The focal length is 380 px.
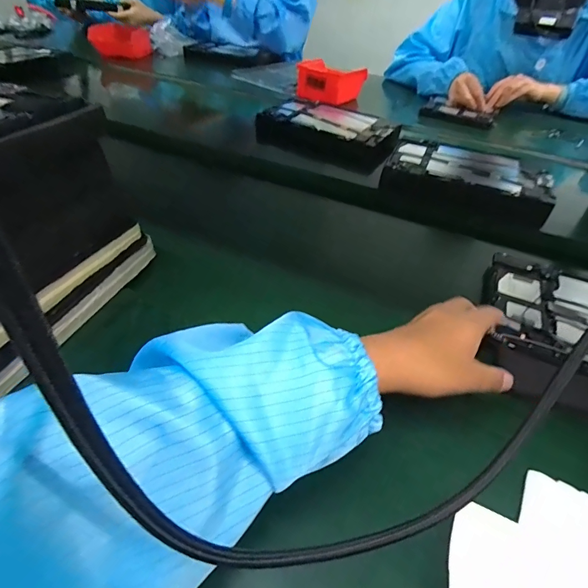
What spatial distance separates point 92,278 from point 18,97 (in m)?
0.145

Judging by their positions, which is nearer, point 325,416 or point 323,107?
point 325,416

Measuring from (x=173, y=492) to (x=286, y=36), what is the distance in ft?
3.879

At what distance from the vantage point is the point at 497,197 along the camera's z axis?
55.7 centimetres

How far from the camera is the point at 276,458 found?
18.6cm

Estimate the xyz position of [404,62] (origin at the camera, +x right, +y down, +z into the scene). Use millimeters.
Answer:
(290, -606, 989)

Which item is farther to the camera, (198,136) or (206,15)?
(198,136)

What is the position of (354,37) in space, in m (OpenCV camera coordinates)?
(0.314, -1.336, 1.968)

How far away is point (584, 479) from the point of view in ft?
0.835

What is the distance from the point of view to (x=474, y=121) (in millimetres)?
786

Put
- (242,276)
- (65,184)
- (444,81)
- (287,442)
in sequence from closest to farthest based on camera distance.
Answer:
(287,442) → (65,184) → (242,276) → (444,81)

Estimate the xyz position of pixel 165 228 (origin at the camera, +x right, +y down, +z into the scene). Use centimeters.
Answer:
(-17.5, -8.9, 51.2)

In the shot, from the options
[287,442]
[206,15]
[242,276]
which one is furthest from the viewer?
[206,15]

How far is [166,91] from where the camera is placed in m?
1.217

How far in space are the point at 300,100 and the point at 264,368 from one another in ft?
2.390

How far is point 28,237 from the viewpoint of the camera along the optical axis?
271 millimetres

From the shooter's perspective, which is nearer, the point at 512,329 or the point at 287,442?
the point at 287,442

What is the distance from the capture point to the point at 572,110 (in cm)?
84.6

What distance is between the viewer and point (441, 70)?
2.808ft

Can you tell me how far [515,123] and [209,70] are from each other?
888 mm

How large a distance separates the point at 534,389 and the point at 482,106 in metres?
0.732

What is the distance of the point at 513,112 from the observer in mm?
899

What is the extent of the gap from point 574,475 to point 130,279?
39.7cm
